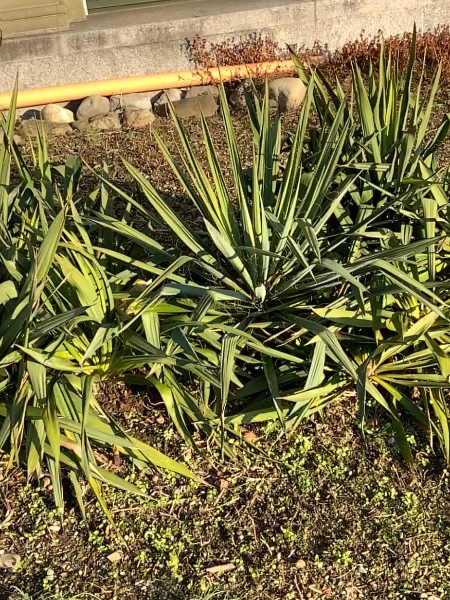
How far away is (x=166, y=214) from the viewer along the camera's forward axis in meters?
2.07

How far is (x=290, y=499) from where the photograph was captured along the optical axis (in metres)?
1.98

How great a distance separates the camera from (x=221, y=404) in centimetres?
221

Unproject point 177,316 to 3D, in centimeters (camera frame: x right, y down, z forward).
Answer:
(-13, 5, 218)

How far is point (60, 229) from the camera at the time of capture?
2.08 metres

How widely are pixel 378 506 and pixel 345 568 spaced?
22 cm

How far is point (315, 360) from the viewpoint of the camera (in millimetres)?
2104

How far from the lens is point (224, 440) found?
2149 millimetres

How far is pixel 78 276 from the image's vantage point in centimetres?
206

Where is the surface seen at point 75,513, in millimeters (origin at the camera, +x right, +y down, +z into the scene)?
(-368, 525, 1944)

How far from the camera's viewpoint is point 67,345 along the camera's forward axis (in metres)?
2.05

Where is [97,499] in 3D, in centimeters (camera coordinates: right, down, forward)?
(-32, 50, 198)

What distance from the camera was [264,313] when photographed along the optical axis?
2350 millimetres
